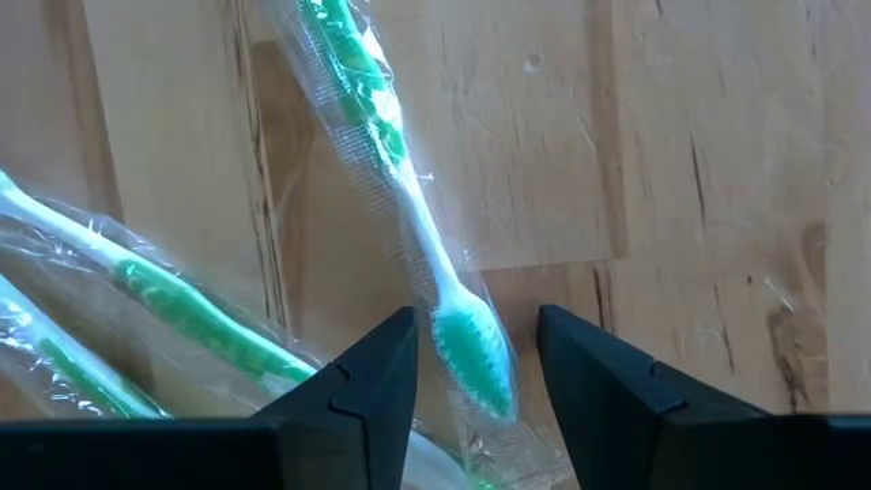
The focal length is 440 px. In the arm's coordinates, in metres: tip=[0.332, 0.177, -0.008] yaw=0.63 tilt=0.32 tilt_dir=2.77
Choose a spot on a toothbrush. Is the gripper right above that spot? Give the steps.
Toothbrush: pixel (470, 339)
Spot straight below the gripper: (487, 318)
Gap right in the picture: about -0.003 m
Gap up in the picture: about -0.001 m
Picture right, in the arm's axes = (cos(yaw), sin(yaw)) = (cos(0.63), sin(0.63)) = (0.808, 0.589)
Picture up, in the arm's axes = (-sin(yaw), cos(yaw)) = (-0.589, 0.808)
Move = gap right * picture right + gap up * picture up = -0.003 * (0.808, 0.589) + (-0.001) * (-0.589, 0.808) = (-0.002, -0.003) m
Goal = tip + move = (0.332, 0.177) + (-0.002, -0.003) = (0.330, 0.174) m
Length of the move = sqrt((-0.002)^2 + (-0.003)^2) = 0.004 m
Lined up (within 0.02 m)? 0.004 < 0.02, so yes
